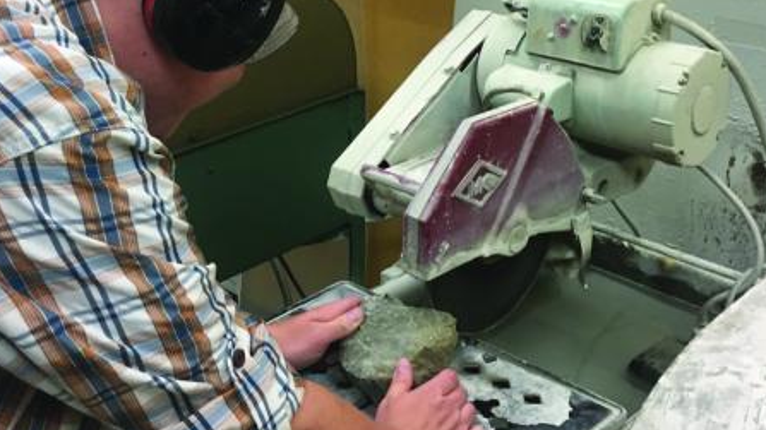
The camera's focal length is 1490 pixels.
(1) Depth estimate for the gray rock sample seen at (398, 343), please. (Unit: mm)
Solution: 1594mm.
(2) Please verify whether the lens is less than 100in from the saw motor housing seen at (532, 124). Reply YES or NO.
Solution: YES.
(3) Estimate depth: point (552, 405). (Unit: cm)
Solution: 156.4cm.
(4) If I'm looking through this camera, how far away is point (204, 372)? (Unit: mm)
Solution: 1311mm.
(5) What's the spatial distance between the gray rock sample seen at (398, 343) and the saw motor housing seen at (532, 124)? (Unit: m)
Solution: 0.274m.
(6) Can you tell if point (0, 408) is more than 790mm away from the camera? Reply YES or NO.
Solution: YES.
